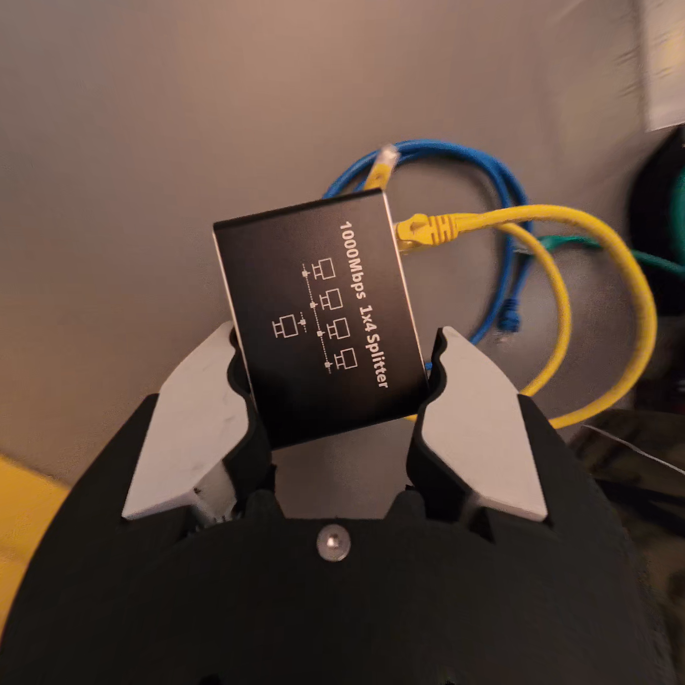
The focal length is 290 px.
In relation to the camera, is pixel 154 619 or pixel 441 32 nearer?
pixel 154 619

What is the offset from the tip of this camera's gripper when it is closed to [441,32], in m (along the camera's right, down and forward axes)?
(0.062, -0.183, 0.034)

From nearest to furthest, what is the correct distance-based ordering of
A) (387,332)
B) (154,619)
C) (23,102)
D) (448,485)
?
(154,619) → (448,485) → (387,332) → (23,102)

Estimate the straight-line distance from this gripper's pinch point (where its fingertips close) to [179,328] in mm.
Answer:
100

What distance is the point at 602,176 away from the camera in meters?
0.249

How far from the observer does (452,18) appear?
0.584ft

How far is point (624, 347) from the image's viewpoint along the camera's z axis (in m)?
0.323

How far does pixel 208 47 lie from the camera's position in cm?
14.5

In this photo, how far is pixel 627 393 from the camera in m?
0.417

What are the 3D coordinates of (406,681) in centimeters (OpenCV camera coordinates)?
(0.8, 4.3, 3.7)

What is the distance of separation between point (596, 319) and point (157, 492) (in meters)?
0.384

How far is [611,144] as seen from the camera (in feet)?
0.800

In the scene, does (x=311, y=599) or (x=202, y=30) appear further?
(x=202, y=30)

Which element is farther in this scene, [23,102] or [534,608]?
[23,102]

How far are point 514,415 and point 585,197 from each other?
278 mm

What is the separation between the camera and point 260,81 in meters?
0.155

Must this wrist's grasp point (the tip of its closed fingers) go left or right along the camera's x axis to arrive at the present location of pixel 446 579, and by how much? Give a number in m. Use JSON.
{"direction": "right", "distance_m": 0.017}

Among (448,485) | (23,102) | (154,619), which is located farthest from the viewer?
(23,102)

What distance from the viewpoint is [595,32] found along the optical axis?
0.212 metres

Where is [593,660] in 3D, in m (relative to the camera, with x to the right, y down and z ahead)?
(0.033, 0.042, 0.038)

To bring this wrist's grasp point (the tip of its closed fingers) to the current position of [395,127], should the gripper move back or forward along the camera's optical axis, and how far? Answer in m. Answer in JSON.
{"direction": "forward", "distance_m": 0.040}

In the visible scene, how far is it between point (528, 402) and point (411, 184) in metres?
0.169

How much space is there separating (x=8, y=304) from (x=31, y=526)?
4.29 inches

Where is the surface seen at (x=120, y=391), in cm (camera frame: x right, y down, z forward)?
(-13.0, 2.9, 16.9)

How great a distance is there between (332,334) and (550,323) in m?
0.267

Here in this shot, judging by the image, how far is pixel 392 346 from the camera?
10.4 centimetres

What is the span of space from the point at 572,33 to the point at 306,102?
208 mm
